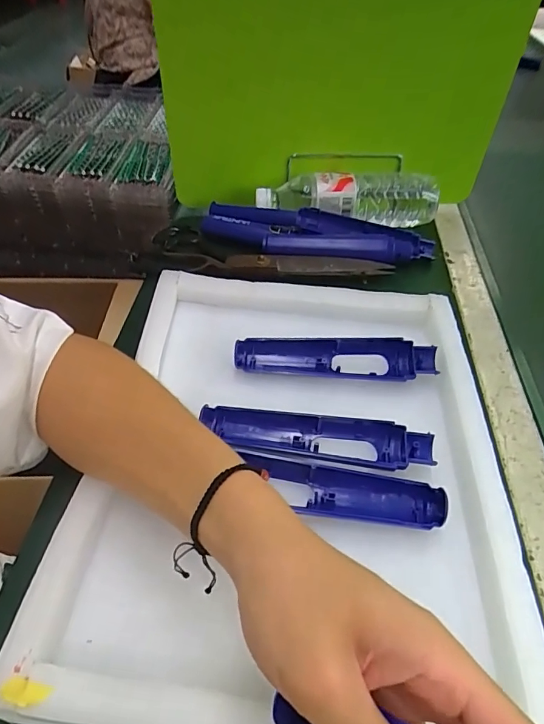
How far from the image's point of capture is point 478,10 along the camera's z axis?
0.33m

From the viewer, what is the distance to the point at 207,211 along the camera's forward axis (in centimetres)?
60.8

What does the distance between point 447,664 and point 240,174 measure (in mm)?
475

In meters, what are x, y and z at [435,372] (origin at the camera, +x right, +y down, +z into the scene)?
(0.140, 0.009, 0.392)

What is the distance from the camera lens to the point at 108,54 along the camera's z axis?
1433 mm

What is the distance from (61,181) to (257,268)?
0.56 meters

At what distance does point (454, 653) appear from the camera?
17.3cm

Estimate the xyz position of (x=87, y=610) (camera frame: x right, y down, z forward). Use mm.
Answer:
(-109, 147, 269)

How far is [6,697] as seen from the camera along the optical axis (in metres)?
0.22

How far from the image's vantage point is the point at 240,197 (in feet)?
1.91

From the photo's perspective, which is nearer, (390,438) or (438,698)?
(438,698)

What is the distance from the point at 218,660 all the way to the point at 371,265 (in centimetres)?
41.3

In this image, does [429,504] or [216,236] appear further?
[216,236]

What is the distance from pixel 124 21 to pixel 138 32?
0.338 feet

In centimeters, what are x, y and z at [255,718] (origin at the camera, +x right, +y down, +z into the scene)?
(-0.8, 17.4, 22.3)

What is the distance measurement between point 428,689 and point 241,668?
0.376ft

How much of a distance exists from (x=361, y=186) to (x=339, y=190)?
0.04 meters

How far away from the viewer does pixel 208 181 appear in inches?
20.79

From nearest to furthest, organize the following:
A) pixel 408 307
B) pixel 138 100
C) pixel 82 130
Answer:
1. pixel 408 307
2. pixel 82 130
3. pixel 138 100

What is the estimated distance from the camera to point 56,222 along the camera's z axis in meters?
0.89

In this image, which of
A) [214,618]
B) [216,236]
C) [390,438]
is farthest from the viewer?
[216,236]

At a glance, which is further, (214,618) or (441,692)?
(214,618)

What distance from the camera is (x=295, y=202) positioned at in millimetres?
592
